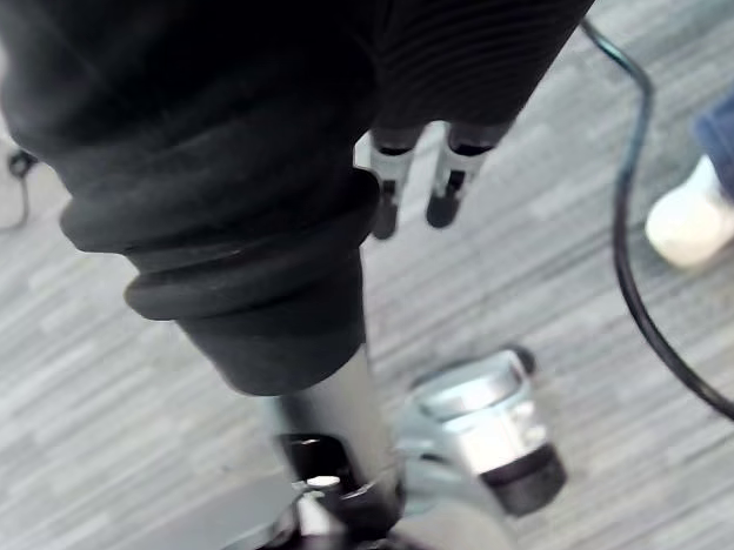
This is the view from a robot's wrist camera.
<question>Estimate the distance from the camera to the surface at (222, 367). A rough figure will do.</question>
<answer>about 7 centimetres</answer>
<question>Estimate the distance from the camera to the surface at (29, 223). A rough figure will do.</question>
<answer>about 72 centimetres</answer>
<question>Estimate the distance from the camera to the surface at (229, 280). A rough figure will do.</question>
<answer>about 6 centimetres</answer>
<question>Estimate the distance from the camera to the surface at (460, 53). A rough figure will do.</question>
<answer>about 6 centimetres</answer>
<question>Estimate the distance from the camera to the surface at (561, 207). A rough figure will do.</question>
<answer>about 53 centimetres</answer>
